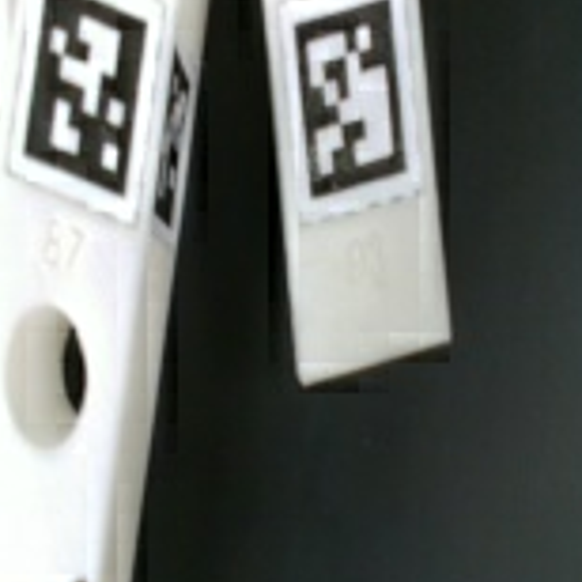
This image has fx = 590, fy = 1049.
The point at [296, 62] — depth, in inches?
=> ~4.7 in
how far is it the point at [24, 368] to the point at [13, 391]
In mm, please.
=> ~5 mm
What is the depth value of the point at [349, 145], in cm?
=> ~11.9 cm
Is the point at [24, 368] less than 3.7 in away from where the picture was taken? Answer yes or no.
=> No
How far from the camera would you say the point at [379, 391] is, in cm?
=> ~14.7 cm
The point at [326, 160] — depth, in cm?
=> ~11.9 cm
